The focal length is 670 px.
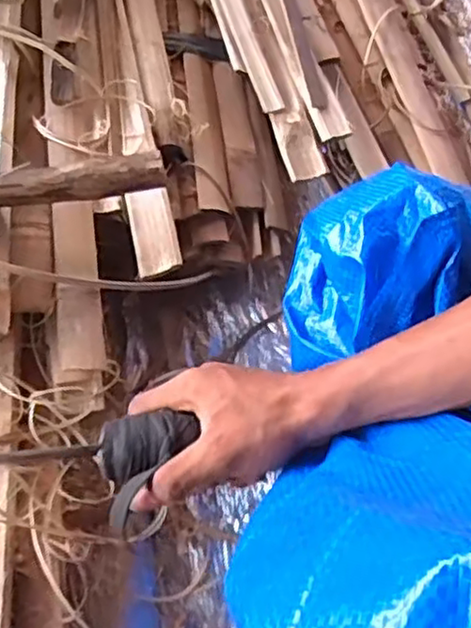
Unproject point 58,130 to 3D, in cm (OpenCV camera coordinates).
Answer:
(-14.4, -15.1, 54.8)

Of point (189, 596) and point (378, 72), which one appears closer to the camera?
point (189, 596)

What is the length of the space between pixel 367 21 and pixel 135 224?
13.08 inches

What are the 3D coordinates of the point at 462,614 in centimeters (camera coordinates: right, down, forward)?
(6.5, 8.4, 19.7)

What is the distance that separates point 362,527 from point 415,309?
21.3 centimetres

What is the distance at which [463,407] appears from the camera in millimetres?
391

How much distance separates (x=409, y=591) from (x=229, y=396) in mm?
226

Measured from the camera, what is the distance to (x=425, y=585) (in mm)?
201

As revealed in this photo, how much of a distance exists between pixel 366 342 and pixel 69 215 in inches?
9.59

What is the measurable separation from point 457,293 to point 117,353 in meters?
0.313

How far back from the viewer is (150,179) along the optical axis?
1.578 ft

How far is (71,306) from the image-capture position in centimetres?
50.2

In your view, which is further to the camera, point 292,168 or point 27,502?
point 292,168

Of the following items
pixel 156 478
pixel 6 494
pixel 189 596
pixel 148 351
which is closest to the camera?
pixel 156 478

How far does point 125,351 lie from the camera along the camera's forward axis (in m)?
0.614

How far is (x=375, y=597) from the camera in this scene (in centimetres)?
21.3

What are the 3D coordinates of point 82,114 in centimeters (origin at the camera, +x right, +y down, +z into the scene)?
(-12.8, -16.8, 55.8)

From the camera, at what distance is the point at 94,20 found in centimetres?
57.9

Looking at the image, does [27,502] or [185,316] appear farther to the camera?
[185,316]

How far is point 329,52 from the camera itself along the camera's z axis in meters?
0.604

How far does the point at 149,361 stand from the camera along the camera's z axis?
0.617 meters

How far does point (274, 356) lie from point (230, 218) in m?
0.130

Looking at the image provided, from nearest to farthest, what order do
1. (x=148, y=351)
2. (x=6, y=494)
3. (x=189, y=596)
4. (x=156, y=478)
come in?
(x=156, y=478) < (x=6, y=494) < (x=189, y=596) < (x=148, y=351)
